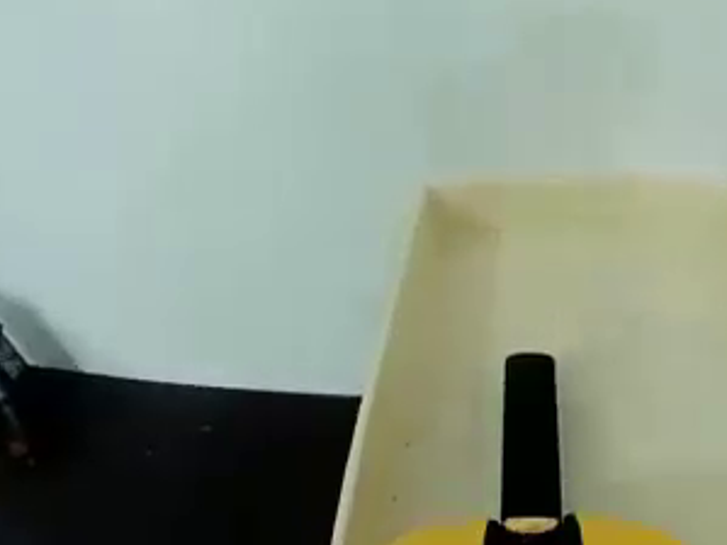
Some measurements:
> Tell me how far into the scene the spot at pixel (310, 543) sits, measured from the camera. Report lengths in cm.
25.1 cm from the camera.
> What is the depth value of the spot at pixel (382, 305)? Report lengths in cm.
The camera is 25.9 cm from the spot at pixel (382, 305).
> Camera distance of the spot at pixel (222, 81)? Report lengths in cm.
Maybe 19.2 cm.
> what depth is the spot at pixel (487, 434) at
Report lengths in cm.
I'd estimate 12.7 cm.
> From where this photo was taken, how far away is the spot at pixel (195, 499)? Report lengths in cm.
28.9 cm.
